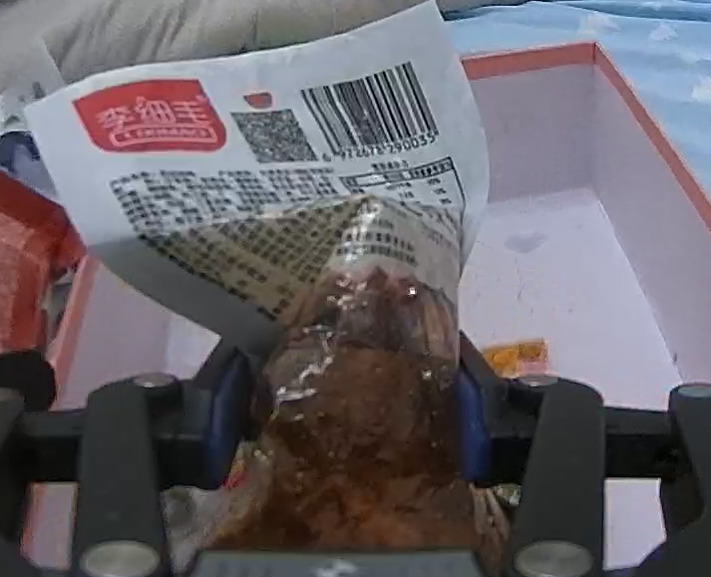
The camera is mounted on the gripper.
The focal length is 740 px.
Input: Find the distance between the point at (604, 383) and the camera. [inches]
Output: Roughly 15.1 in.
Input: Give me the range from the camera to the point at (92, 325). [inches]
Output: Roughly 13.5 in.
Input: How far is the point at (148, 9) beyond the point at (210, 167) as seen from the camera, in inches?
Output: Roughly 21.1 in.
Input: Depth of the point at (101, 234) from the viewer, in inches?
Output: Roughly 4.7 in.
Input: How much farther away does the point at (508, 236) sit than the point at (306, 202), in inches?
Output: Roughly 13.6 in.
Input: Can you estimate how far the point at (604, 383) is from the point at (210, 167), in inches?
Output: Roughly 12.1 in.
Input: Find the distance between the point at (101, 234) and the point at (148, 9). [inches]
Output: Roughly 24.7 in.
